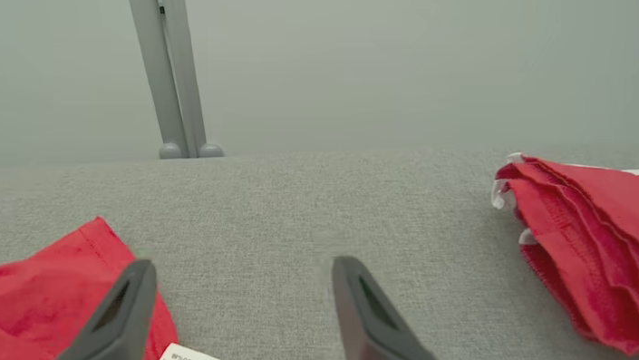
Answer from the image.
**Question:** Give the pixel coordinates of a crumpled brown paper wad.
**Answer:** I can't spot any crumpled brown paper wad.

